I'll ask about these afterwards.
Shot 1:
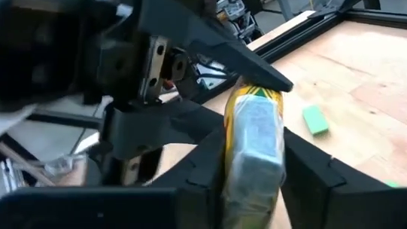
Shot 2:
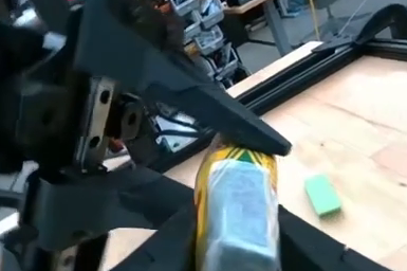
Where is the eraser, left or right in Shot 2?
right
